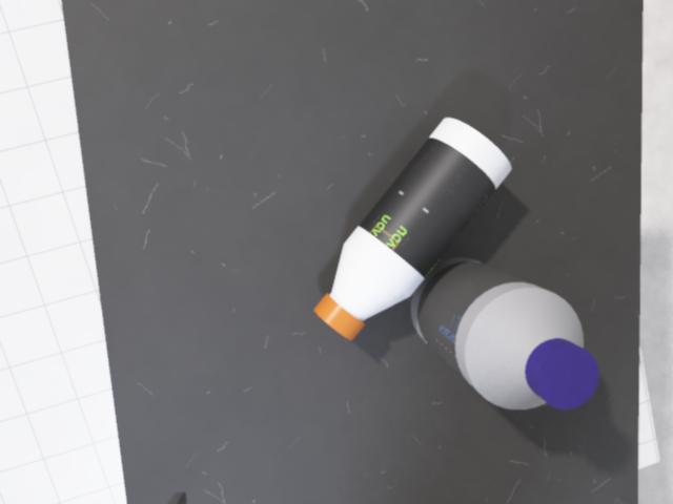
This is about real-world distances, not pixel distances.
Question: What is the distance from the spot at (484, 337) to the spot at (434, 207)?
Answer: 0.083 m

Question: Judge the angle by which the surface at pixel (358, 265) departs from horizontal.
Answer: 48 degrees

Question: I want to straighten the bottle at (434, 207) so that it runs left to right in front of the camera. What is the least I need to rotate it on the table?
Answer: 51 degrees

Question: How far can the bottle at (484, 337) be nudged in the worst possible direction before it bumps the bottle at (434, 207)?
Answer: 0.009 m

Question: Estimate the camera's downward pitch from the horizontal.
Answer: 77 degrees

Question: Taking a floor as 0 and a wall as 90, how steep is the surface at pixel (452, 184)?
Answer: 9 degrees

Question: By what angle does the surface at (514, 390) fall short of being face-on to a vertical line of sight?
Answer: 55 degrees

